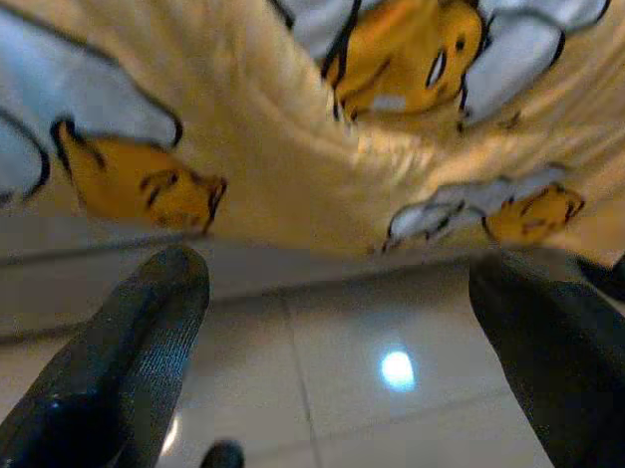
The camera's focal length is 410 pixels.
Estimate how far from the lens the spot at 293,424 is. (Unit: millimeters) 643 millimetres
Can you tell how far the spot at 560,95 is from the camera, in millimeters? 359 millimetres
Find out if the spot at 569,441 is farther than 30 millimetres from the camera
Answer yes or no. yes
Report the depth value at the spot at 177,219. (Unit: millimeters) 380 millimetres
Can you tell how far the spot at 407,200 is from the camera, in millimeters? 382 millimetres
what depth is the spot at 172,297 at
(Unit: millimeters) 79 millimetres
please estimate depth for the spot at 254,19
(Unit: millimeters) 232 millimetres
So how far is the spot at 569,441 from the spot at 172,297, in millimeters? 76 millimetres
